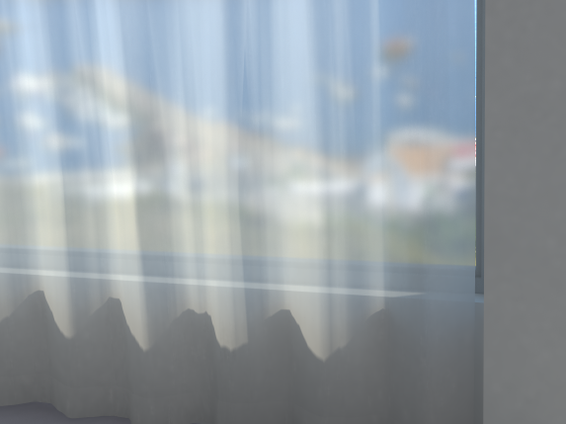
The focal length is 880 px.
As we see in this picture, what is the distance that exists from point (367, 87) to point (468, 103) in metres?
0.30

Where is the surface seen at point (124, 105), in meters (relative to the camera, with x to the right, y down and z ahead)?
(-0.51, -0.34, 2.82)

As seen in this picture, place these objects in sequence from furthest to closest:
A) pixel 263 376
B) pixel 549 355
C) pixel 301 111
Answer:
pixel 263 376
pixel 301 111
pixel 549 355

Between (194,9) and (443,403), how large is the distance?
1.42m

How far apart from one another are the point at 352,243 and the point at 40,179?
1.16 meters

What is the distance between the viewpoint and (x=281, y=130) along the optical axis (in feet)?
8.90

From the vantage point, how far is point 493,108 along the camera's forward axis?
7.72ft

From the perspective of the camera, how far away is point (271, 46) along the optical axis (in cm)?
268

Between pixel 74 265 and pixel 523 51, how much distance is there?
1.63 metres

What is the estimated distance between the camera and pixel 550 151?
2316 millimetres

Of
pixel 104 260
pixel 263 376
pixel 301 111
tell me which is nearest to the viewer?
pixel 301 111

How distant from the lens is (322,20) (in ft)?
8.34

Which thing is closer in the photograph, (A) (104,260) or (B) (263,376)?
(B) (263,376)

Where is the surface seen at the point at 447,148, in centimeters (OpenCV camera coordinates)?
(46, -18, 247)

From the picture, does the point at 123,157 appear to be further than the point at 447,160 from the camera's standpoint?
Yes

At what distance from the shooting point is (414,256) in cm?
255

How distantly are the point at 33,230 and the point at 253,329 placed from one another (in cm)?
93

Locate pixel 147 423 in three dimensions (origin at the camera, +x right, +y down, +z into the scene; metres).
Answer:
(-0.46, 0.73, 2.98)

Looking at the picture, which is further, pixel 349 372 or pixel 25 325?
pixel 25 325

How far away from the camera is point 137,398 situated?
2989 mm

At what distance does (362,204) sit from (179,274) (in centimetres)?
68

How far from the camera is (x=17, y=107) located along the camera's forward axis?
121 inches

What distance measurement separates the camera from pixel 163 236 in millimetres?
2882
